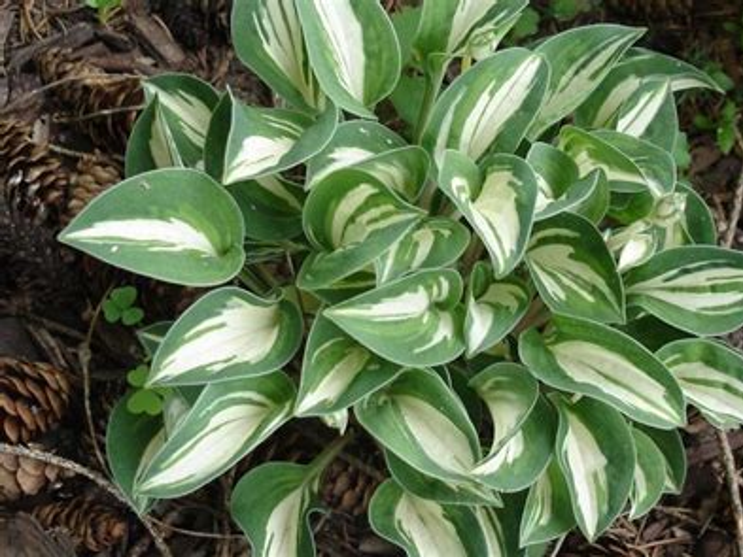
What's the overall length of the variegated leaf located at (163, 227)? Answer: about 3.2 inches
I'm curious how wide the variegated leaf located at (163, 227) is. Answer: about 2.1 inches
